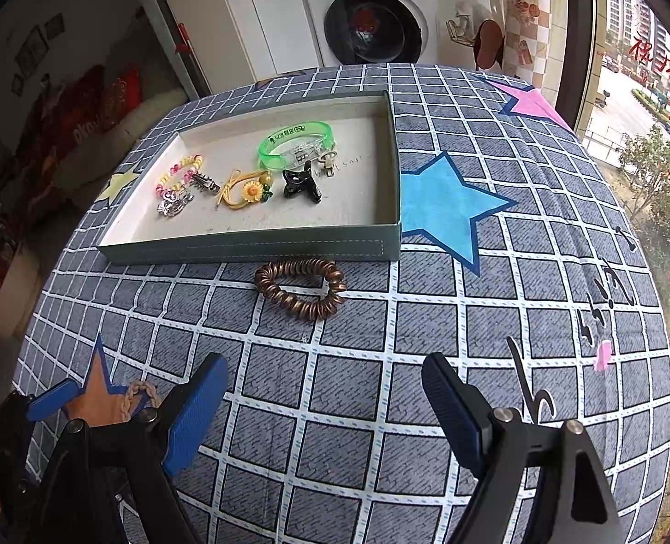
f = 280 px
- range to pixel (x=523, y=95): 0.311 m
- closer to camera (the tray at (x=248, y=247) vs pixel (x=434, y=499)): Pixel (x=434, y=499)
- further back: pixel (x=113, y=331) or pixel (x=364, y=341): Pixel (x=113, y=331)
